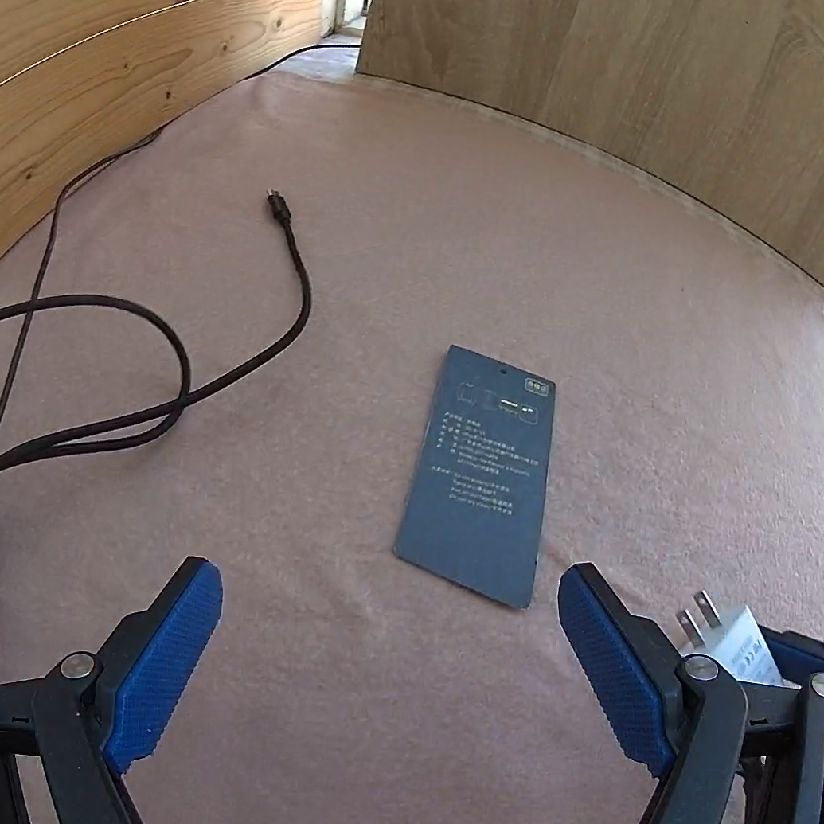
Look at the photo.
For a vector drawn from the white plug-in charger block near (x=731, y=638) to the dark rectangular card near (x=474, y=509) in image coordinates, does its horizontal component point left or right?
Left

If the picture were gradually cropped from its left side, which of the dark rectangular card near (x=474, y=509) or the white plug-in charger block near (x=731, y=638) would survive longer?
The white plug-in charger block

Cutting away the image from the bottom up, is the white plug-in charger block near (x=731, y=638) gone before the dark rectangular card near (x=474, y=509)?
Yes

